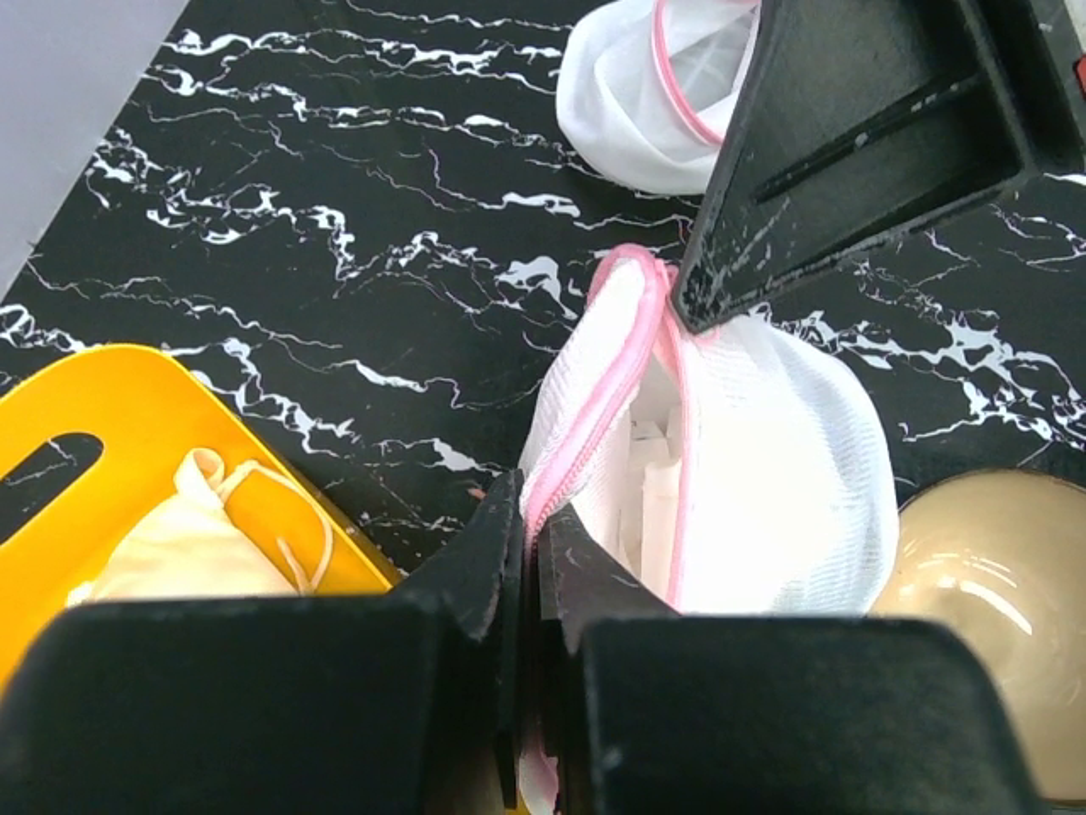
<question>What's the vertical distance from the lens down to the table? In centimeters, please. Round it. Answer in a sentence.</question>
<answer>The camera is 36 cm above the table.</answer>
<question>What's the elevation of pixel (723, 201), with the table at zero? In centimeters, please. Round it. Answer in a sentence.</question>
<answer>Measured up from the table, pixel (723, 201) is at 22 cm.</answer>
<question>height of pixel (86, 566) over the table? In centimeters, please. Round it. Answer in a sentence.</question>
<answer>Pixel (86, 566) is 2 cm above the table.</answer>
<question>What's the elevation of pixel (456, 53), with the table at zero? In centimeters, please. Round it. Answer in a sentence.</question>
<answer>Pixel (456, 53) is 0 cm above the table.</answer>
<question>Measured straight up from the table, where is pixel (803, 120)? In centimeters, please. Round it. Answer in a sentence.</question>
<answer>Pixel (803, 120) is 24 cm above the table.</answer>
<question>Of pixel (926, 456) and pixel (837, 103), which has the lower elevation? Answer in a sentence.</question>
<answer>Of pixel (926, 456) and pixel (837, 103), pixel (926, 456) is lower.</answer>
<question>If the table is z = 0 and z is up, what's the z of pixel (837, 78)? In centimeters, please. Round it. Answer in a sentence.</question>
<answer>Measured up from the table, pixel (837, 78) is at 24 cm.</answer>
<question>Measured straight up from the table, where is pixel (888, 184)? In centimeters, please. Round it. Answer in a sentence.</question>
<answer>Measured up from the table, pixel (888, 184) is at 23 cm.</answer>
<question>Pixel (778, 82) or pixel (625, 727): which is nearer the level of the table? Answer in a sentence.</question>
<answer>The one that's lower is pixel (778, 82).</answer>
